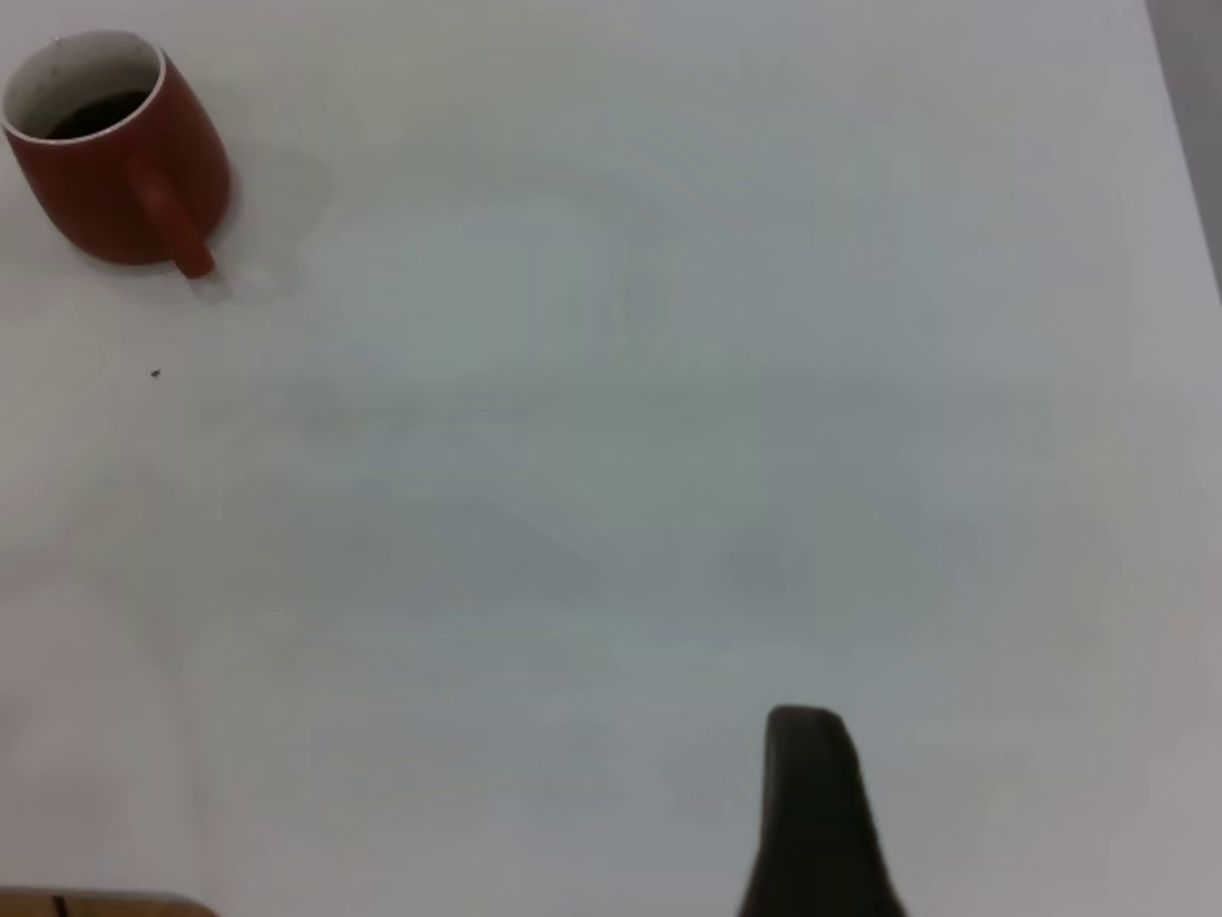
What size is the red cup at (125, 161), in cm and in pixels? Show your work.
Actual size ≈ 12.8 cm
Endpoints: (52, 45), (197, 276)
Size in pixels = √((197 − 52)² + (276 − 45)²) = 273 px
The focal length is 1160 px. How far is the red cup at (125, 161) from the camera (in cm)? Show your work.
Distance from the camera = focal length × actual size / size in pixels = 1160 × 12.8 / 273 = 54.4 cm
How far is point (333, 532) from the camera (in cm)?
53.0
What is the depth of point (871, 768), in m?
0.47
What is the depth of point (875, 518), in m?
0.53
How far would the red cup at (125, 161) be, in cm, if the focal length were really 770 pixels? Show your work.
Distance from the camera = focal length × actual size / size in pixels = 770 × 12.8 / 273 = 36.1 cm
